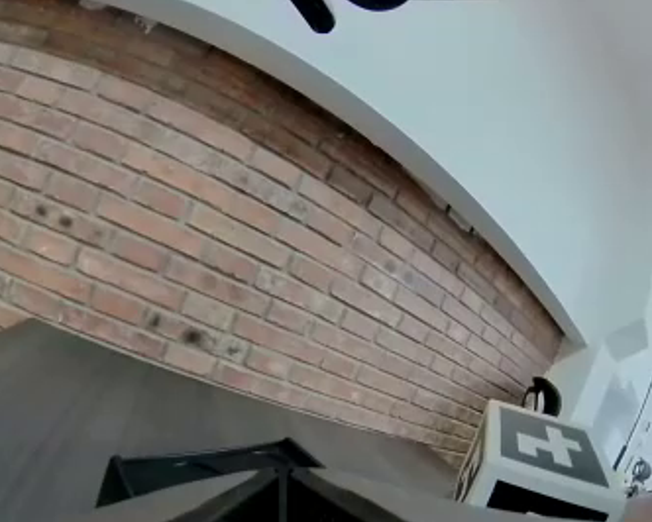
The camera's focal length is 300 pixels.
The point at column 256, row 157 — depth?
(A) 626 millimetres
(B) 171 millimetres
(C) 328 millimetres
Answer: (A)
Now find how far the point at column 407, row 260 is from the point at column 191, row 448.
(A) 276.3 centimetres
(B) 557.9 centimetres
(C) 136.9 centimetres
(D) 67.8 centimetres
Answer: (D)
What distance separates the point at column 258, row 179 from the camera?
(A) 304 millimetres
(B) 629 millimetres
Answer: (B)
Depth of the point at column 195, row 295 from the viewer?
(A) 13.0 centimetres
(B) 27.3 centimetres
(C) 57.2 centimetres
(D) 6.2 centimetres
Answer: (C)
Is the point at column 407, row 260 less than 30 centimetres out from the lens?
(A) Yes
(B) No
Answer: (B)
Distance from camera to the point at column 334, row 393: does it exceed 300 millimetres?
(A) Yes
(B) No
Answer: (A)
